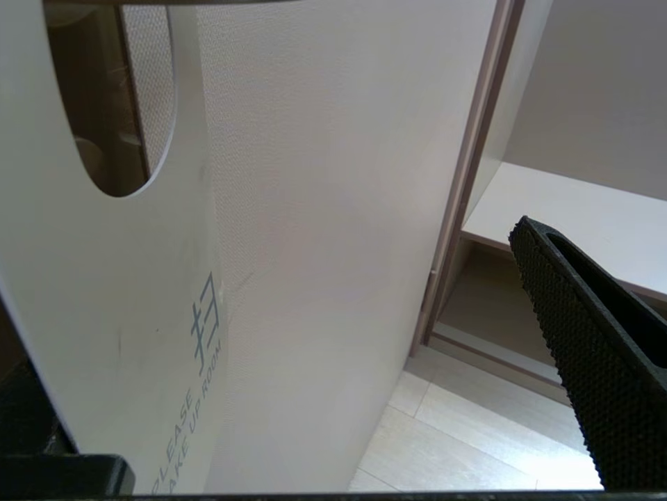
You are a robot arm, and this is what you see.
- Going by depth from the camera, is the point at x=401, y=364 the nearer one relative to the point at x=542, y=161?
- yes
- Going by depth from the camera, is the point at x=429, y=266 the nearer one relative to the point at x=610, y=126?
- yes
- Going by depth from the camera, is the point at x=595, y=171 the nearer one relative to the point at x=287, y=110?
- no
